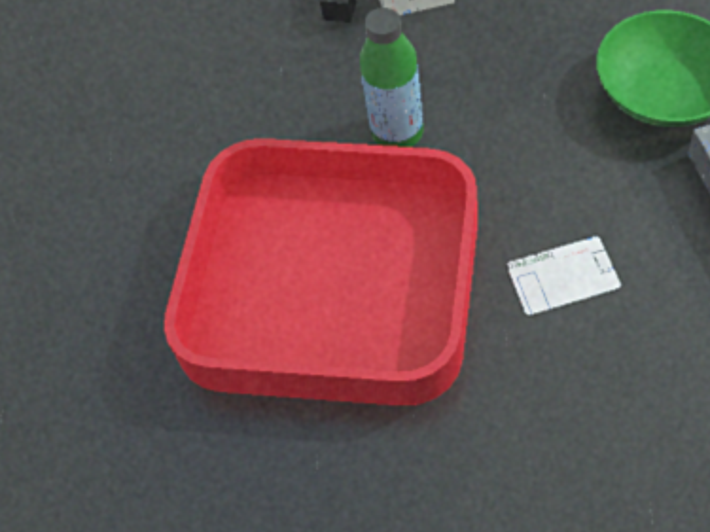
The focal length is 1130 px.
1. At what distance from the camera does the spot at (362,307) appear in cm?
97.4cm.
2. What is the direct line distance between the card near (563,275) and the cube near (337,0) in cm?
37.3cm.
3. How far off is the tray near (326,273) from the spot at (362,307) in cm?
4.8cm.
4. What's the z-distance of the cube near (337,0) from the camera in cm?
112.8cm.
5. Say the depth of the card near (563,275). Use cm.
97.0cm.
6. Based on this photo, what's the distance between the spot at (601,74) and the spot at (292,186) in cm?
30.5cm.
